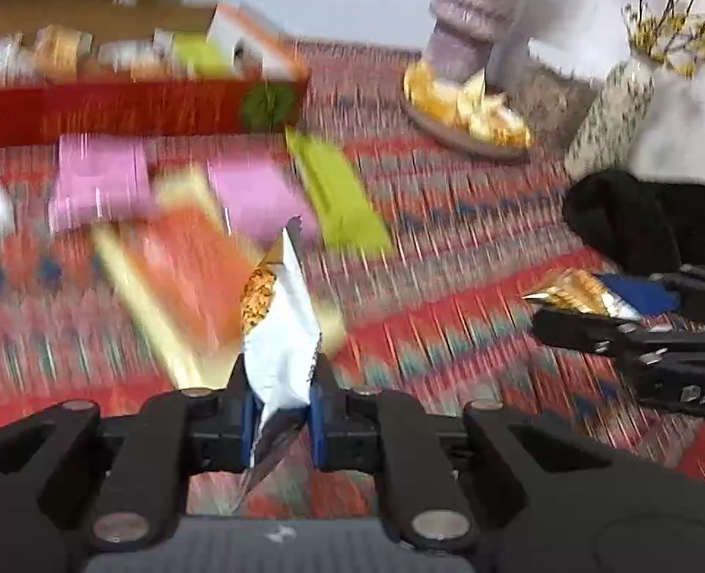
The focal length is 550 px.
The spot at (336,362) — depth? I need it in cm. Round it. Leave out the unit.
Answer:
31
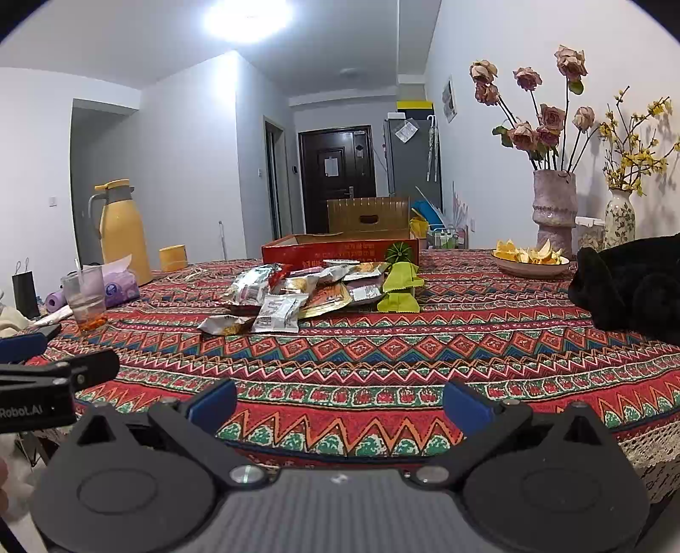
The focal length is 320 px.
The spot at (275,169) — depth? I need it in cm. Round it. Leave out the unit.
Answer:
393
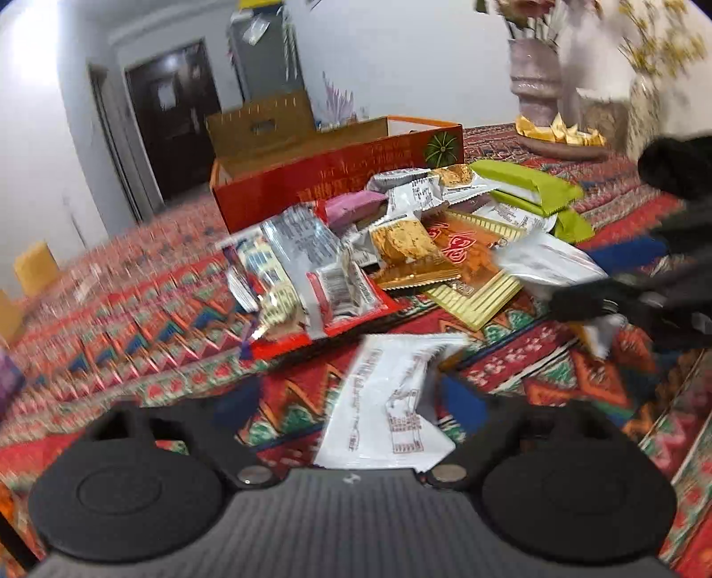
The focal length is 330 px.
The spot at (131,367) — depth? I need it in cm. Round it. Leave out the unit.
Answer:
21
